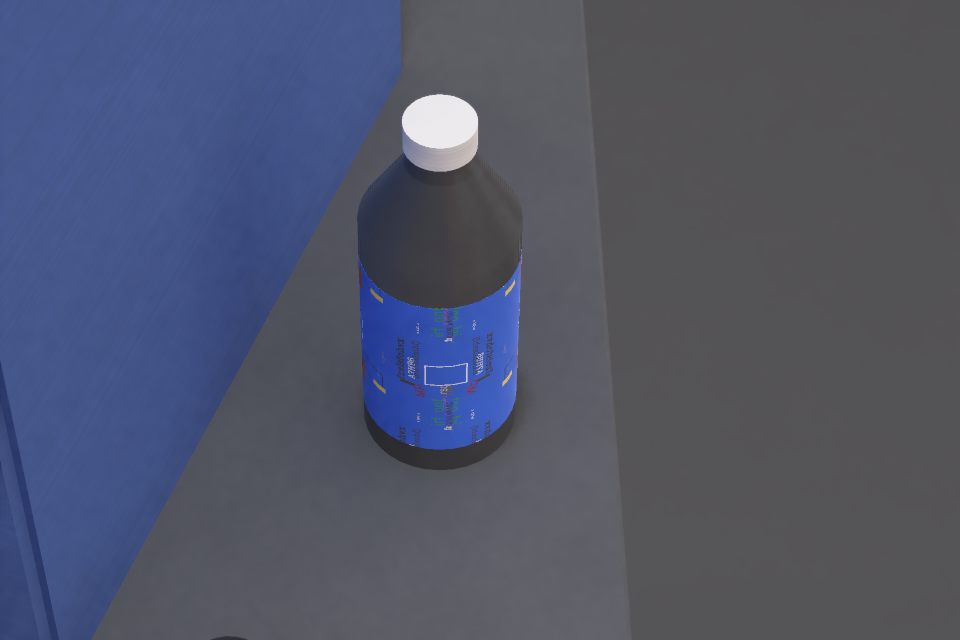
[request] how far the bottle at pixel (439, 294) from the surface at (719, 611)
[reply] ~105.8 centimeters
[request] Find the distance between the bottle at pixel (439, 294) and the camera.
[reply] ~100.4 centimeters
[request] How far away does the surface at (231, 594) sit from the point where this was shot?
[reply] ~104.9 centimeters
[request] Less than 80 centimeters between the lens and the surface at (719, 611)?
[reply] no
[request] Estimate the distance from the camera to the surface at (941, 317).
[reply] ~221.8 centimeters
